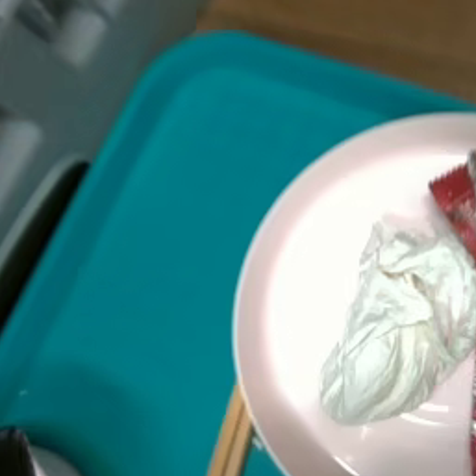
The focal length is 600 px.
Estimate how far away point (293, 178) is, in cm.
31.4
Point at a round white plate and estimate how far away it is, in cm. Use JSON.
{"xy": [382, 473], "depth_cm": 25.8}
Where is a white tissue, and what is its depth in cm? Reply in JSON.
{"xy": [412, 330], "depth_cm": 25.7}
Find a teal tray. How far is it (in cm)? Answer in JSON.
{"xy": [106, 375], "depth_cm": 31.2}
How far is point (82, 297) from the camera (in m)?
0.328
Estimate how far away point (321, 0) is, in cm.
34.3
